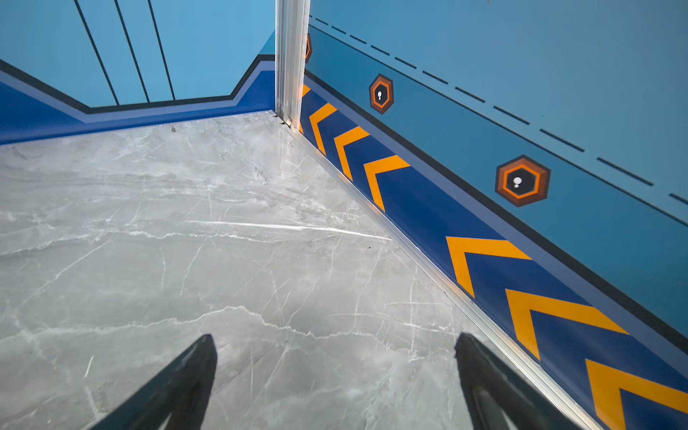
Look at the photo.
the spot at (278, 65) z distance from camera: 45.5 centimetres.
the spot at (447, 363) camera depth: 20.9 centimetres.
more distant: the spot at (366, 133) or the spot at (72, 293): The spot at (366, 133).
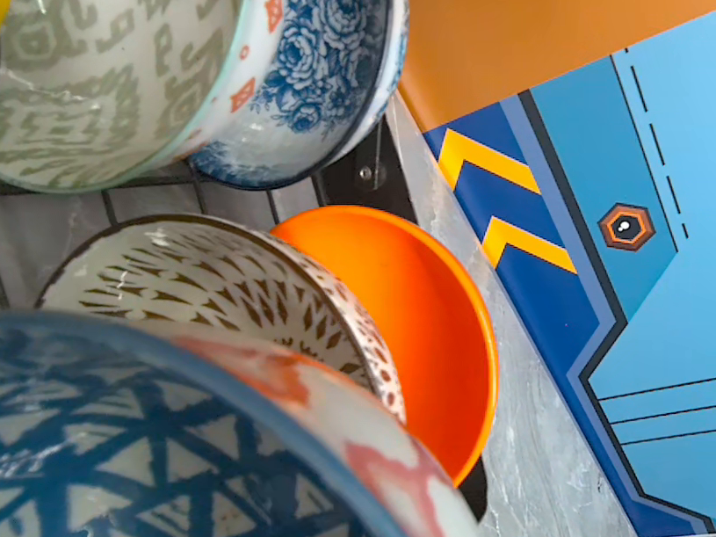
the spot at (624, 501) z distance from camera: 66.9 centimetres.
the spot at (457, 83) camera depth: 44.9 centimetres.
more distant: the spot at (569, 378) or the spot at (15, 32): The spot at (569, 378).
